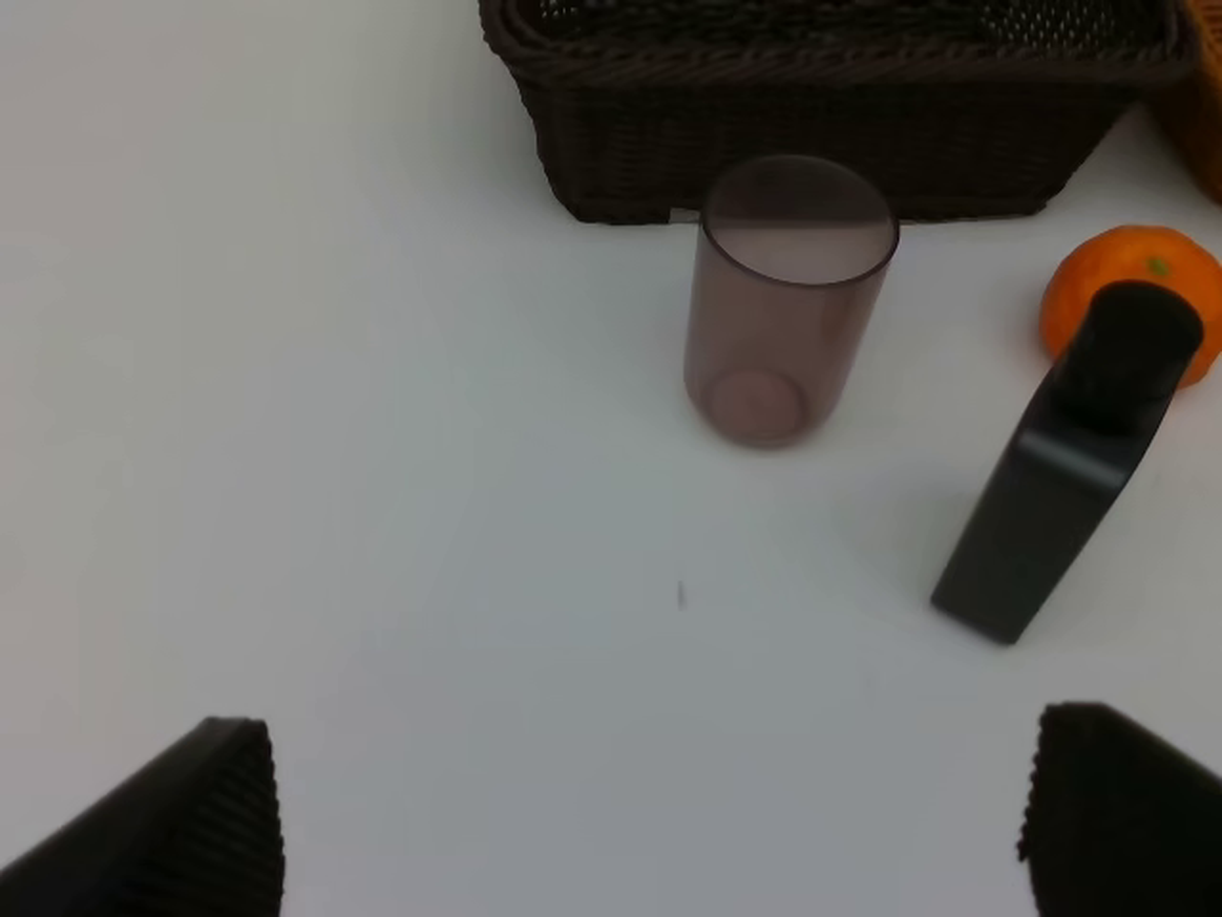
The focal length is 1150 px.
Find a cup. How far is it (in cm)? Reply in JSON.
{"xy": [785, 302], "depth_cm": 38.5}
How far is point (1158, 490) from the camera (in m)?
0.461
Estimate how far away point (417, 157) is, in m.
0.551
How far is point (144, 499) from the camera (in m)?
0.427
